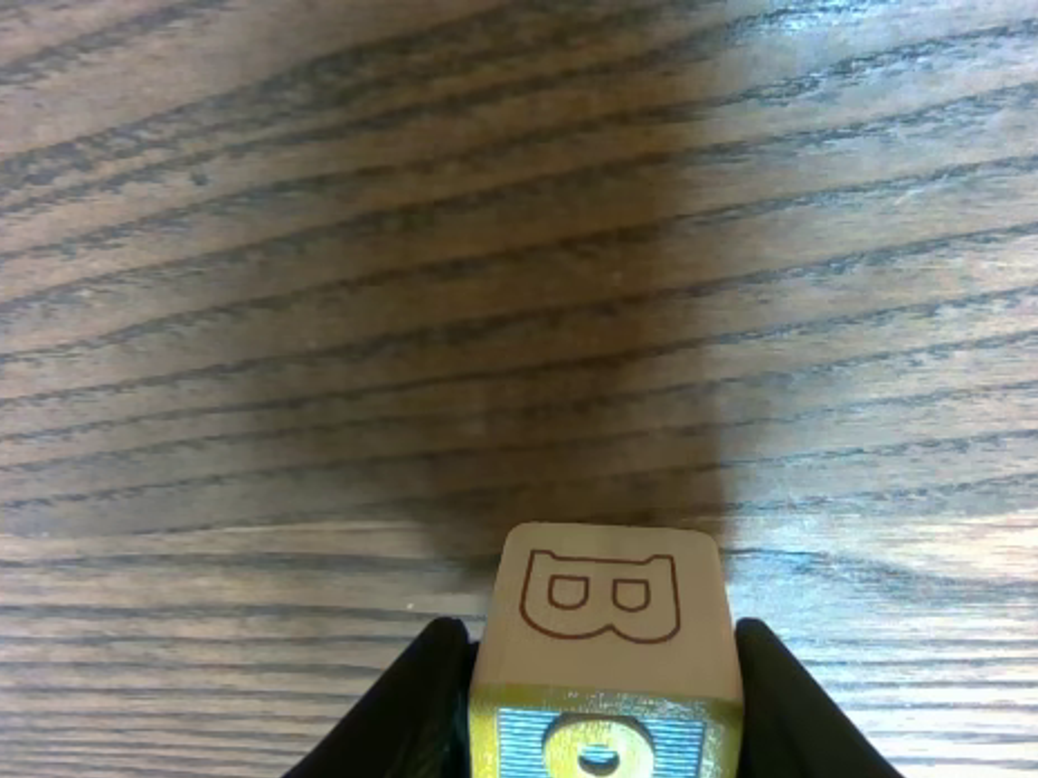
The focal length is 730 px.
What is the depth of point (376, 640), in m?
0.115
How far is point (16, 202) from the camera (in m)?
0.089
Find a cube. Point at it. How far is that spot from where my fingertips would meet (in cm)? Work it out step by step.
Where the fingertips would meet: pixel (571, 661), depth ~ 9.5 cm
Cube: pixel (605, 703), depth ~ 7.3 cm
Forward = object depth - fingertip depth = 7.3 - 9.5 = -2.2 cm
Right of the fingertips ~ 0.4 cm
Down from the fingertips ~ -0.4 cm
Total distance = sqrt(forward**2 + right**2 + down**2) = sqrt((-2.2)**2 + 0.4**2 + (-0.4)**2) = 2.3 cm
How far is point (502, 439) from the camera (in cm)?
9.8
